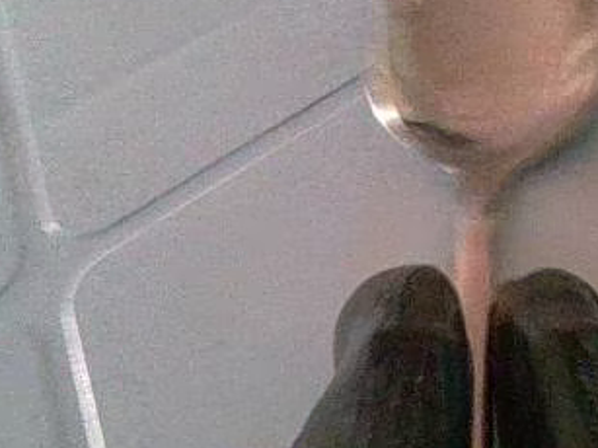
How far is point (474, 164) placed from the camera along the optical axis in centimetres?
12.2

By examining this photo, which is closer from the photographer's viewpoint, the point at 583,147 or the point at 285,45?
the point at 583,147

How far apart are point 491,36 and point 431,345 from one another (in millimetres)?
68

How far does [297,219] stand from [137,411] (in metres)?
0.037

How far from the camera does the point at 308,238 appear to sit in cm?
12.2

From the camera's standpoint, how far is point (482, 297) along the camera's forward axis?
0.107m

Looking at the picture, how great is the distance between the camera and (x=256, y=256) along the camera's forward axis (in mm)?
123

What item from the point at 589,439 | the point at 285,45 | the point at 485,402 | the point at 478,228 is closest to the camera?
the point at 589,439

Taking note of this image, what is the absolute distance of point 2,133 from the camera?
162 millimetres

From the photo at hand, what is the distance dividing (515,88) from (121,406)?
7.7cm

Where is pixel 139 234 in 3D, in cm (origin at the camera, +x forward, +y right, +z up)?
(13.4, -2.6, -0.2)

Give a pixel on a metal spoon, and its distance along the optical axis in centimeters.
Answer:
(493, 0), 12.5 centimeters

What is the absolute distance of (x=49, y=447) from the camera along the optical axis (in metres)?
0.113

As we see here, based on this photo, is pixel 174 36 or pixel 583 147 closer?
pixel 583 147

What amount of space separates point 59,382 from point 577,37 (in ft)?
0.314

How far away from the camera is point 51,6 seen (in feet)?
0.615

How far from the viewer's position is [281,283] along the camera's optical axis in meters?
0.118

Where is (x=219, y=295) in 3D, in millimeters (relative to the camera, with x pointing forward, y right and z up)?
(121, -12, -11)
